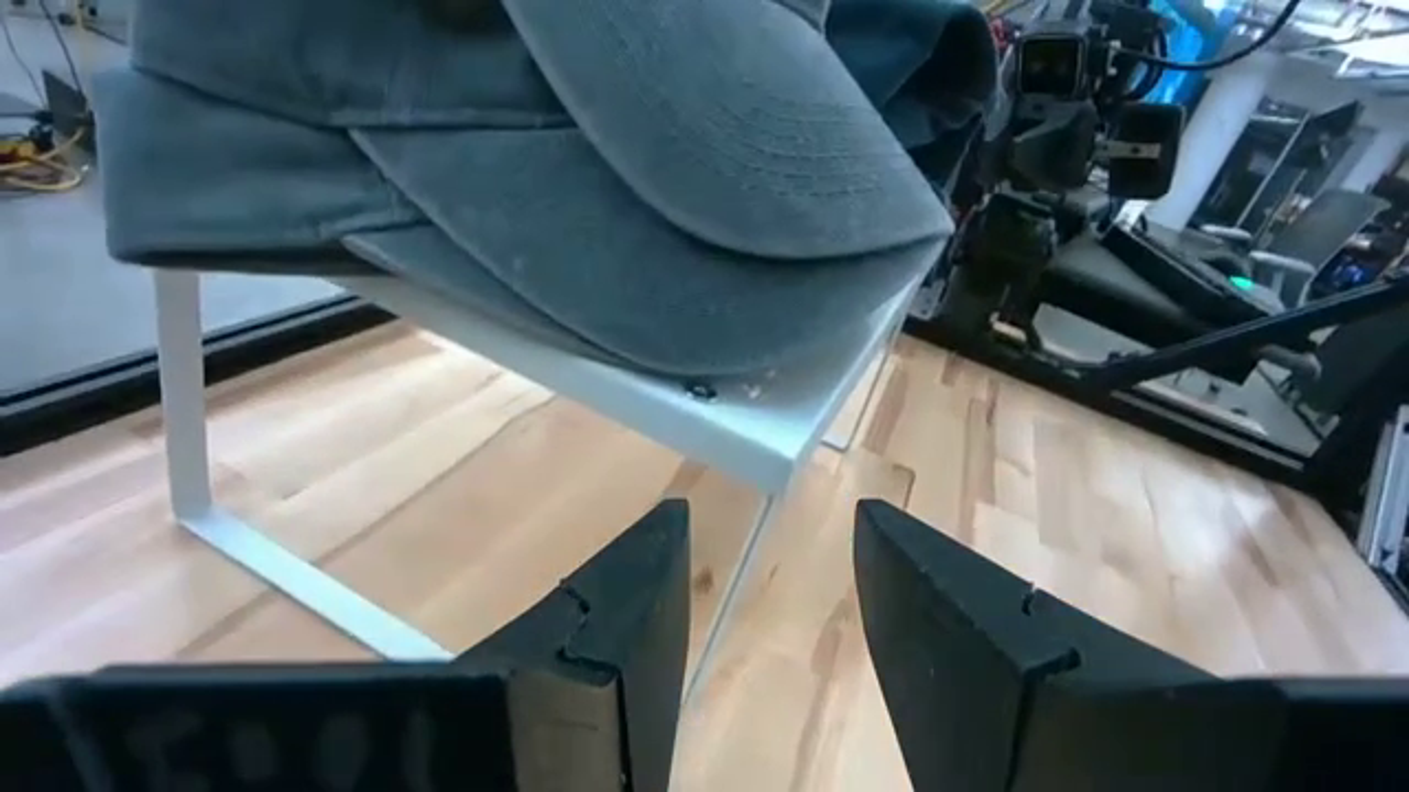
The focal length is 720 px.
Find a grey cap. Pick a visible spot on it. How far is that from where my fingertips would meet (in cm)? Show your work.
Where the fingertips would meet: at (776, 528), depth ≈ 11.0 cm
Grey cap: at (595, 177), depth ≈ 17.8 cm
Ahead = object depth - fingertip depth = 17.8 - 11.0 = 6.8 cm
Right of the fingertips ≈ -3.9 cm
Down from the fingertips ≈ -7.6 cm
Straight-line distance = √(ahead² + right² + down²) = √(6.8² + (-3.9)² + (-7.6)²) = 10.9 cm
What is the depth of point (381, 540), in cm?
31.9
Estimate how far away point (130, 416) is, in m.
0.34
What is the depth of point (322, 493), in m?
0.33
